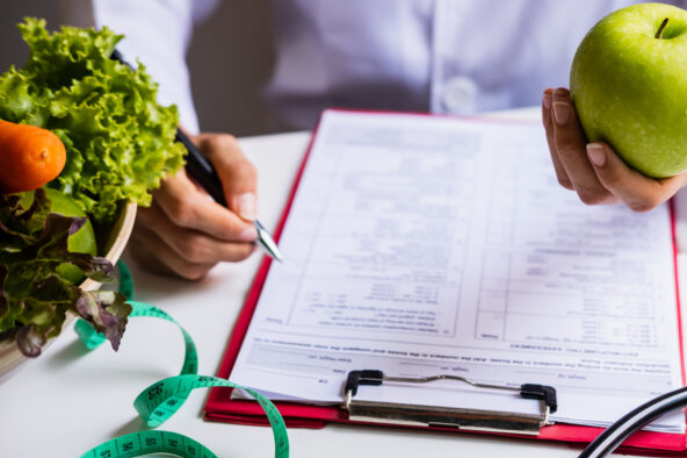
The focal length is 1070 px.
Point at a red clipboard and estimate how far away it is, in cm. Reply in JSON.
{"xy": [333, 413], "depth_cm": 49.4}
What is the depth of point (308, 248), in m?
0.576
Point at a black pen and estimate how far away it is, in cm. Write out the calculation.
Location: (211, 178)
Edge pixels: (111, 52), (279, 259)
Apparent size = √((279 − 111)² + (259 − 52)²) = 267 px
Physical size ≈ 14.3 cm
Distance from the camera = focal length × physical size / apparent size = 1070 × 14.3 / 267 = 57.3 cm
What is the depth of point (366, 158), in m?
0.635
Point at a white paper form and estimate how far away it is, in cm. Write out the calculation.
Location: (464, 276)
Edge pixels: (280, 244), (677, 310)
Apparent size = √((677 − 280)² + (310 − 244)²) = 402 px
Physical size ≈ 20.8 cm
Distance from the camera = focal length × physical size / apparent size = 1070 × 20.8 / 402 = 55.4 cm
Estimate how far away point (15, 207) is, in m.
0.450
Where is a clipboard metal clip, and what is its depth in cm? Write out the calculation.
Location: (448, 412)
Edge pixels: (344, 398), (550, 414)
Apparent size = √((550 − 344)² + (414 − 398)²) = 207 px
Physical size ≈ 9.5 cm
Distance from the camera = focal length × physical size / apparent size = 1070 × 9.5 / 207 = 49.1 cm
